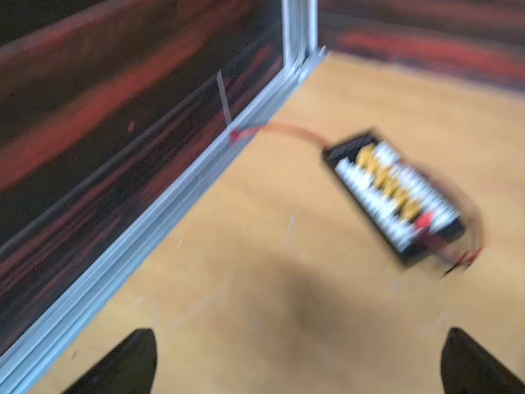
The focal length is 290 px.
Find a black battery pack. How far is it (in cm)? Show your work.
Location: (394, 193)
Endpoints: (364, 214), (420, 171)
Span in the image = √((420 - 364)² + (214 - 171)²) = 71 px
True span ≈ 6.9 cm
Depth = focal length · true span / span in the image = 290 · 6.9 / 71 = 28.2 cm
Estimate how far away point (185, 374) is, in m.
0.206
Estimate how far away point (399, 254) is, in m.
0.242
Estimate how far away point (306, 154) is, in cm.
33.9
